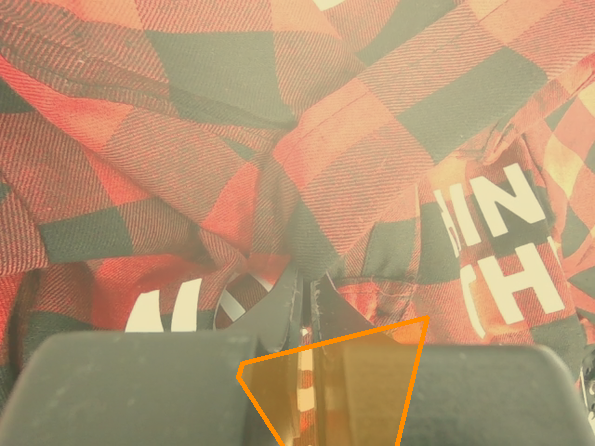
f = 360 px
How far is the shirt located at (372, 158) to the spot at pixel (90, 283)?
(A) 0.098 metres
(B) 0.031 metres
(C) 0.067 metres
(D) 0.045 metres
(A)
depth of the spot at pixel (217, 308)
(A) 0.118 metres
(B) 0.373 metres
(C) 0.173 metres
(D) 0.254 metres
(A)
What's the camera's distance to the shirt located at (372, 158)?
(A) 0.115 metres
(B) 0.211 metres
(A)
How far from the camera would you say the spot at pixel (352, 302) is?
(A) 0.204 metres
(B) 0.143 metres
(B)
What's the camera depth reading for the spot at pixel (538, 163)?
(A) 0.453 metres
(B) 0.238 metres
(B)
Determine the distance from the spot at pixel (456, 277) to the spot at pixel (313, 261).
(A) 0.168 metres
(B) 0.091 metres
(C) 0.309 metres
(B)
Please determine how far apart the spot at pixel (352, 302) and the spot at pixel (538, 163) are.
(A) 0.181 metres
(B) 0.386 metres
(A)
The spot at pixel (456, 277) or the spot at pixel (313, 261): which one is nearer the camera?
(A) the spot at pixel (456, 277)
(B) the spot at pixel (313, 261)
(B)
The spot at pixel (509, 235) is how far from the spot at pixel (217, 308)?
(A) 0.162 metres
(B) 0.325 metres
(A)
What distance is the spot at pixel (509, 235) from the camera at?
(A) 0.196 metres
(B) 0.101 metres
(A)
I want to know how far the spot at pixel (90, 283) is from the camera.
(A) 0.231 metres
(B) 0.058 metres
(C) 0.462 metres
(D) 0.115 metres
(D)
